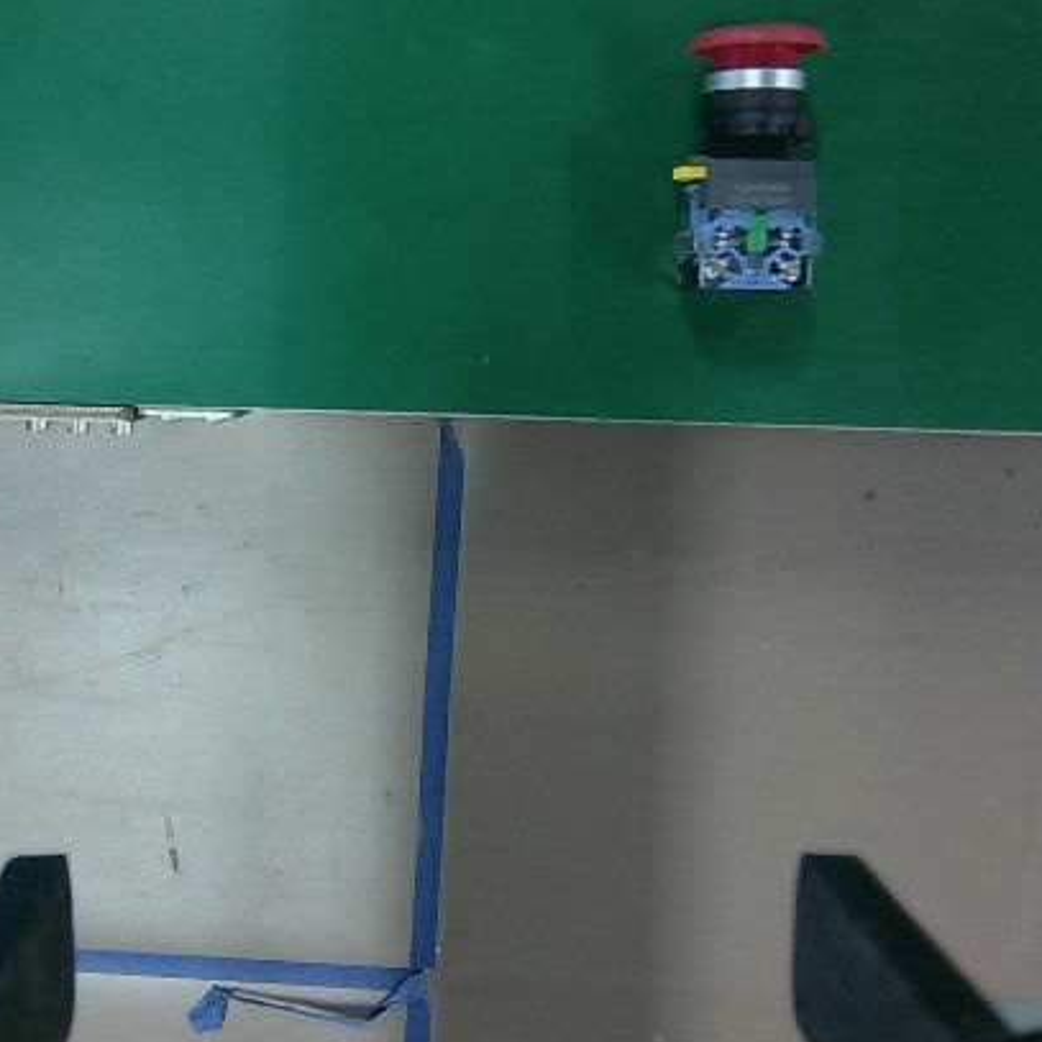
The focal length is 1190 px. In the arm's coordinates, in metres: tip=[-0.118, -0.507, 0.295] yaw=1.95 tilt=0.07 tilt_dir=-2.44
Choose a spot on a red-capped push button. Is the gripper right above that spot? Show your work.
Red-capped push button: at (774, 44)
Where the gripper would land: (408, 561)
Offset right in the picture ≈ 0.113 m
Offset up in the picture ≈ 0.169 m
Picture right, in the arm's axes = (cos(yaw), sin(yaw)) = (cos(1.95), sin(1.95)) = (-0.370, 0.929)
Picture up, in the arm's axes = (-sin(yaw), cos(yaw)) = (-0.929, -0.370)
Move = offset right * picture right + offset up * picture up = 0.113 * (-0.370, 0.929) + 0.169 * (-0.929, -0.370) = (-0.199, 0.042) m
New position = tip + move = (-0.118, -0.507) + (-0.199, 0.042) = (-0.317, -0.465) m
Distance to move = sqrt((-0.199)^2 + 0.042^2) = 0.203 m
Lined up (within 0.02 m)? 0.203 >= 0.02, so no
